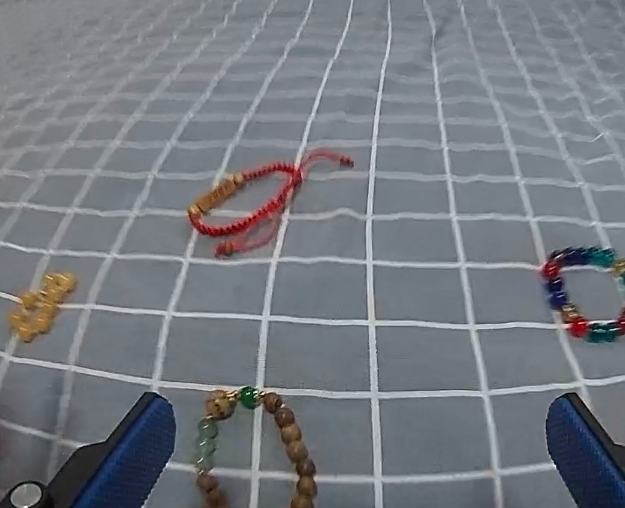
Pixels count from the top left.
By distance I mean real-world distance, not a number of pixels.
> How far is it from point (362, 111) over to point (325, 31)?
18.1 cm
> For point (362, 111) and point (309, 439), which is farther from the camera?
point (362, 111)
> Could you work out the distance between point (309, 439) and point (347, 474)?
2.2 cm
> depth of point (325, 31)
46.6 cm
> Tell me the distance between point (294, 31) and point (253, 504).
46.0 cm
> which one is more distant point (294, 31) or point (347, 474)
point (294, 31)
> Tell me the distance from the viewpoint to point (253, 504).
16.3 cm
